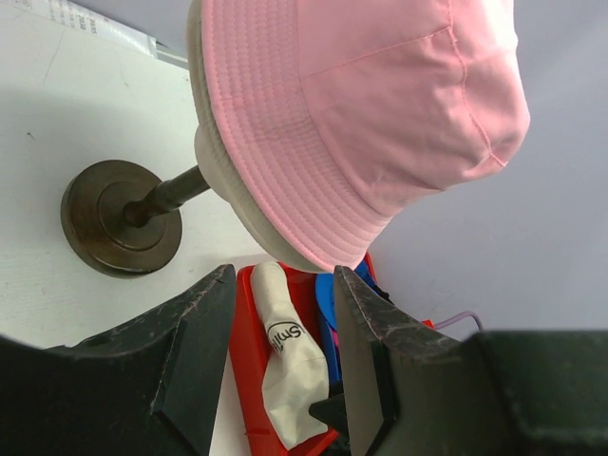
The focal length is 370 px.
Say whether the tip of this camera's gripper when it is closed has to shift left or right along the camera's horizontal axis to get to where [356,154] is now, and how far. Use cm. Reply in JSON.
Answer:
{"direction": "right", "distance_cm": 4.3}

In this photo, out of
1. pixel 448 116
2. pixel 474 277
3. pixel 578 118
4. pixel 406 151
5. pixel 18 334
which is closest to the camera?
pixel 448 116

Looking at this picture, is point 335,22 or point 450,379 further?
point 335,22

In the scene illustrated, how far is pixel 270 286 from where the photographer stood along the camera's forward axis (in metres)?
0.519

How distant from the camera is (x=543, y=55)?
67.8 centimetres

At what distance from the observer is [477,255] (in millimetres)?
767

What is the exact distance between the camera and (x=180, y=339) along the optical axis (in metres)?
0.084

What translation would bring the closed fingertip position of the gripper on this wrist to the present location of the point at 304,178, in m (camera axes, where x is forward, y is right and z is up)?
(0.102, 0.010, 0.053)

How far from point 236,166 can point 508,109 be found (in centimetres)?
16.6

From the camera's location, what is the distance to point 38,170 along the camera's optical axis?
0.420m

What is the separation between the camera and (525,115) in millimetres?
224

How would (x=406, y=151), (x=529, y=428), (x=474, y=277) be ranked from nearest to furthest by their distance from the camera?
1. (x=529, y=428)
2. (x=406, y=151)
3. (x=474, y=277)

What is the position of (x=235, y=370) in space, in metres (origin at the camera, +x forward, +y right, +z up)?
(0.551, -0.091, -0.206)

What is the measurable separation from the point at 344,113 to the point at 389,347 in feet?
0.580

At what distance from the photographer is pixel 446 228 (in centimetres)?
79.8

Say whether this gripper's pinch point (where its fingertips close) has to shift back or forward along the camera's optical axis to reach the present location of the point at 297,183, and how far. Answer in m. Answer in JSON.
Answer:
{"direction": "forward", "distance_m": 0.103}

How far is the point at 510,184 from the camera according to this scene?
724mm

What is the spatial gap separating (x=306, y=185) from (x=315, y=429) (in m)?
0.401

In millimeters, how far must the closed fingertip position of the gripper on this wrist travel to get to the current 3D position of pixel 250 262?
514

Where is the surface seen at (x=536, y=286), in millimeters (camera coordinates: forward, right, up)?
(708, 459, -105)

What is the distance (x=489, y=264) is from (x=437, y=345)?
2.544 ft

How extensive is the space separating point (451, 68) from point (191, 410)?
19.0 cm

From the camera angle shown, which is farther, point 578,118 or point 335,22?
point 578,118

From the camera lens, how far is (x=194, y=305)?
10.0 centimetres

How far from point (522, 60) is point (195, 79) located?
0.711 metres

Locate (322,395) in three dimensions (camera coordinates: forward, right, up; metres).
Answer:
(0.484, 0.033, -0.214)

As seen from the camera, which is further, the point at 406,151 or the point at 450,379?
the point at 406,151
